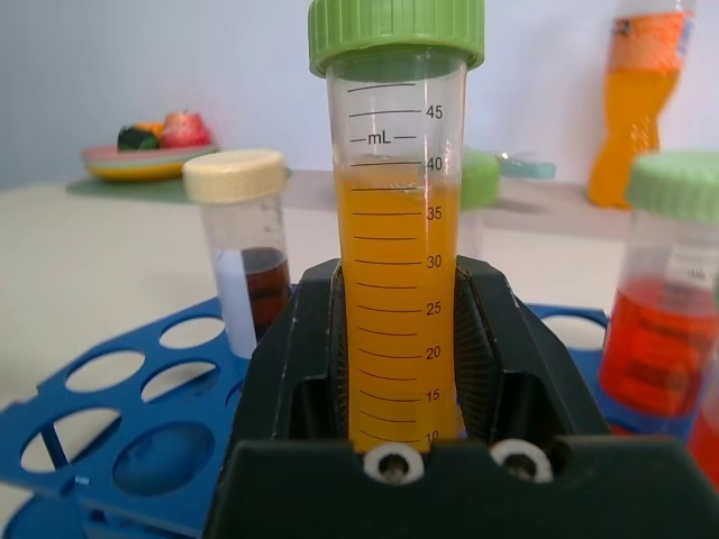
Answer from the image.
Need depth of the surface at 366,246 from the camera. (Unit: mm) Close to 89 mm.
What's the depth to the surface at 21,408 (mm)? Looks like 139 mm.
How much distance separates the camera from the surface at 263,515 (mm)? Approximately 50 mm.
How far is the surface at 675,266 from me, looking through this camera (mm)? I'd say 129 mm.
How far off is the surface at 385,334 from whoever took this picture (mm)? Roughly 93 mm.
For the log: distance between the surface at 675,266 and the surface at 21,408 (mm)? I'd say 204 mm.
Give me the range from the camera to the surface at 680,386. (Unit: mm) The surface at 680,386 sits about 136 mm away.
Say the depth of the surface at 211,419. (Unit: mm) Its depth is about 140 mm.
